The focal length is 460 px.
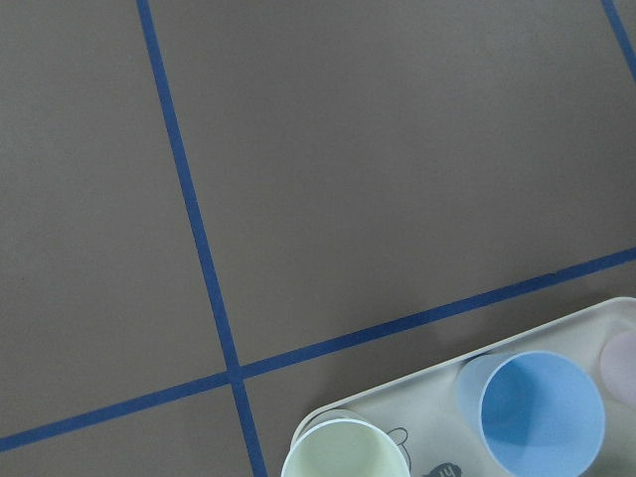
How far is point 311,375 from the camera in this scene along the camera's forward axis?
1.175 ft

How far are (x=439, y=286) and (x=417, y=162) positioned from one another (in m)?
0.105

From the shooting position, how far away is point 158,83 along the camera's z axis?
39.7 centimetres

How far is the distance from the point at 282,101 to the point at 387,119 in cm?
9.0

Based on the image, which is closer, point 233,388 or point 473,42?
point 233,388

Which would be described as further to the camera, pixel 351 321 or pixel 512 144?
pixel 512 144

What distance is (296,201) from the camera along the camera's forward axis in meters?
0.382

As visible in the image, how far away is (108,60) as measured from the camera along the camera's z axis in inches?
15.72

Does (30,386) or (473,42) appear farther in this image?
(473,42)

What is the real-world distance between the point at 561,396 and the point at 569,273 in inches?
4.26

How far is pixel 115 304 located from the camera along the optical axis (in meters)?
0.365

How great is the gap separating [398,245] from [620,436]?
22.3cm

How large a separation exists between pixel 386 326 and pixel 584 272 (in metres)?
0.168

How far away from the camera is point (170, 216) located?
378 millimetres

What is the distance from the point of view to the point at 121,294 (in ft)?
1.202

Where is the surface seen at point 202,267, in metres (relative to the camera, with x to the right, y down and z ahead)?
(-0.093, 0.021, 0.370)

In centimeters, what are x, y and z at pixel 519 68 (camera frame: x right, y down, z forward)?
(17.5, -15.1, 40.3)

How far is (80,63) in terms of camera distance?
0.398 meters

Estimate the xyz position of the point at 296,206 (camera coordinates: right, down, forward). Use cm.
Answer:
(-1.8, -2.9, 38.1)

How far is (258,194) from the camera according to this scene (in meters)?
0.382

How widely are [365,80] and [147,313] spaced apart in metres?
0.265
